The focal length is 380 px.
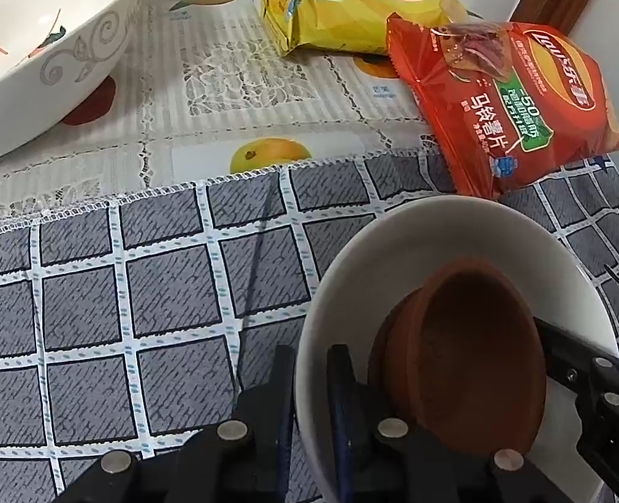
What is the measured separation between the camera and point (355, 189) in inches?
7.06

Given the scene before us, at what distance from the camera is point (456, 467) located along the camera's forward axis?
0.222 feet

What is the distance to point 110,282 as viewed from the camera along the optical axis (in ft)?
0.47

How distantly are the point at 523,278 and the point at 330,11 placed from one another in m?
0.19

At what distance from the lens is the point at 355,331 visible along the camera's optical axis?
0.363ft

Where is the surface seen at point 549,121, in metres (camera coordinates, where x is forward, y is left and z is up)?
(0.172, -0.134, 0.074)

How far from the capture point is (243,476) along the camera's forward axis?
0.07m

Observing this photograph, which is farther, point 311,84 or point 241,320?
point 311,84

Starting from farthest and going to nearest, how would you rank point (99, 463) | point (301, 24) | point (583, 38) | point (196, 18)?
point (583, 38)
point (196, 18)
point (301, 24)
point (99, 463)

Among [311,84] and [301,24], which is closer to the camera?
[301,24]

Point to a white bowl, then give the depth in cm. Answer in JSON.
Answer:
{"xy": [438, 228], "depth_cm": 12.5}

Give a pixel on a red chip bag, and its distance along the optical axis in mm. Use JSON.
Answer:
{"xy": [512, 99], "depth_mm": 168}

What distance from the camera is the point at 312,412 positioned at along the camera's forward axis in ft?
0.28

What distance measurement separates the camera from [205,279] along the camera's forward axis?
0.494 ft

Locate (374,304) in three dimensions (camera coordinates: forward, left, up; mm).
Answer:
(115, -20, -16)

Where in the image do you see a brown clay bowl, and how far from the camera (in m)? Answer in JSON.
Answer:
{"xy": [469, 356], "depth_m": 0.126}

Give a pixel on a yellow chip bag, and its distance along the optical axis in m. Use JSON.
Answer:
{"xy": [346, 1], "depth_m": 0.203}

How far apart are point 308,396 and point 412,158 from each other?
148 mm

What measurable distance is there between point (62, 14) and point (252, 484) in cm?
32.2

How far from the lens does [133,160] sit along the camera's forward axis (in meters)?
0.17

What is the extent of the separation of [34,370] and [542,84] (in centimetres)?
30.1
